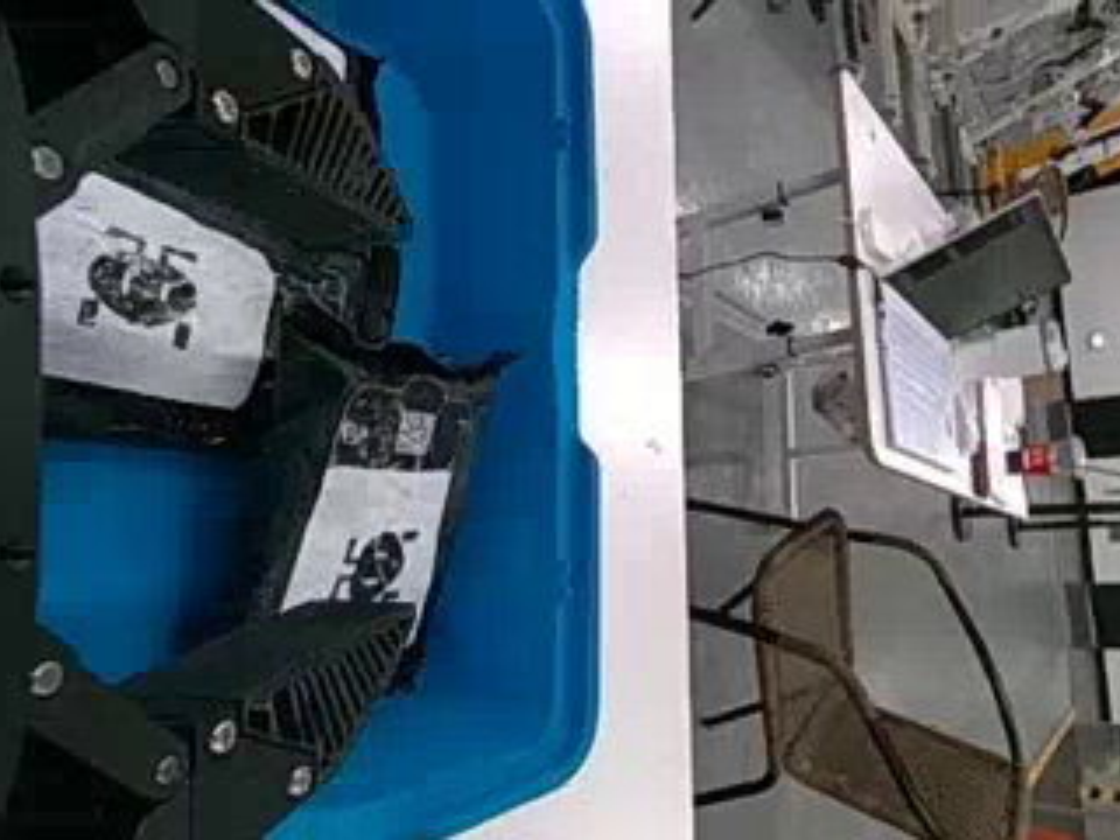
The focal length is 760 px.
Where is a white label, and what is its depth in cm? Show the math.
Location: (155, 288)
Edge pixels: (131, 388), (167, 206)
Span in pixels = sqrt((167 - 131)^2 + (388 - 206)^2) = 186 px
True span: about 5.3 cm
Depth = focal length * true span / span in pixels = 760 * 5.3 / 186 = 21.7 cm
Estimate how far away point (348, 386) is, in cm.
21.6
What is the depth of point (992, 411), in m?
1.632
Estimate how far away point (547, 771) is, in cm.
25.1
